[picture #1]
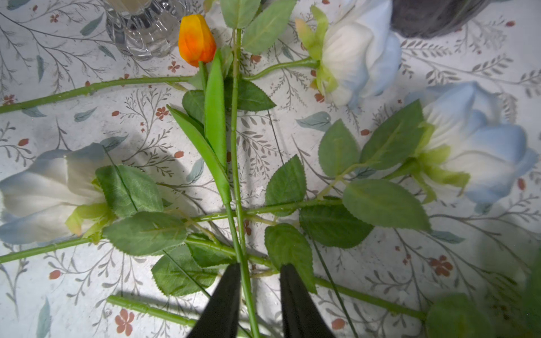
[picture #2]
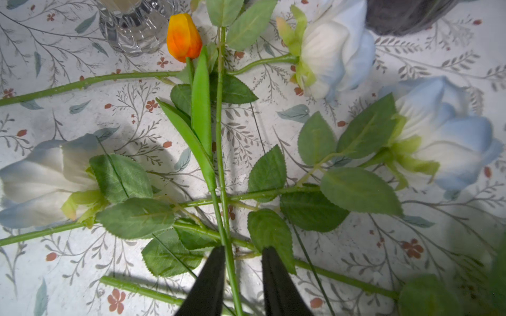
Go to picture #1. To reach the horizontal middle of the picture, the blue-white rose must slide left.
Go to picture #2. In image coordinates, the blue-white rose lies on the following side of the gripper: right.
